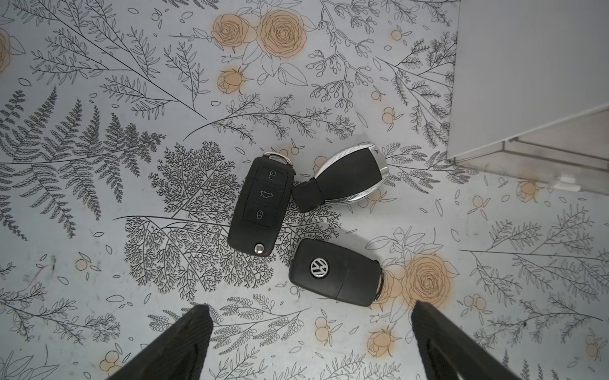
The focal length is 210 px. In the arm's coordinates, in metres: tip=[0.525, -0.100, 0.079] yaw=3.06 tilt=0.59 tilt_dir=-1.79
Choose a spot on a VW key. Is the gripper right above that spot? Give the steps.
VW key: pixel (335, 271)
Spot straight below the gripper: (301, 280)
Offset right in the picture ≈ 0.023 m
Offset up in the picture ≈ 0.005 m
Picture right, in the arm's axes = (cos(yaw), sin(yaw)) = (cos(3.06), sin(3.06)) = (-0.997, 0.082)
Picture up, in the arm's axes = (-sin(yaw), cos(yaw)) = (-0.082, -0.997)
Move = offset right * picture right + offset up * picture up = 0.023 * (-0.997, 0.082) + 0.005 * (-0.082, -0.997) = (-0.023, -0.003) m
New position = tip + move = (0.525, -0.100) + (-0.023, -0.003) = (0.502, -0.103) m
Distance to move = sqrt((-0.023)^2 + (-0.003)^2) = 0.023 m
Lined up (within 0.02 m)? 0.023 >= 0.02, so no
